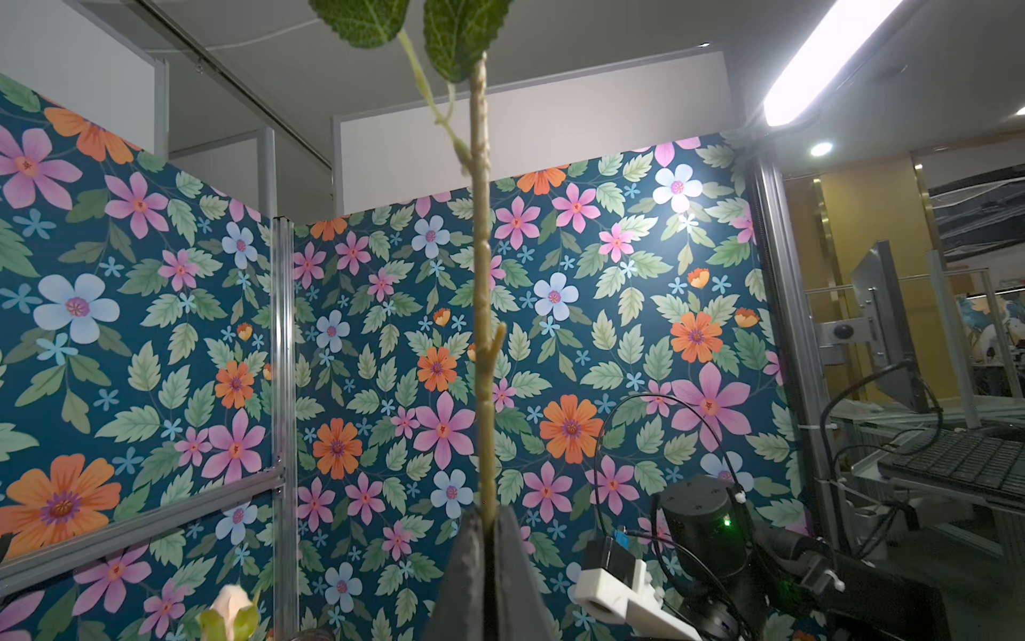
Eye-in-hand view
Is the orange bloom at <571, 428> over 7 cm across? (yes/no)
Yes
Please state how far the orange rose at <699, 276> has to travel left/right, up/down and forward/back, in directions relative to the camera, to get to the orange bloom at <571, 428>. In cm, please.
Left 23.4 cm, down 27.0 cm, forward 2.3 cm
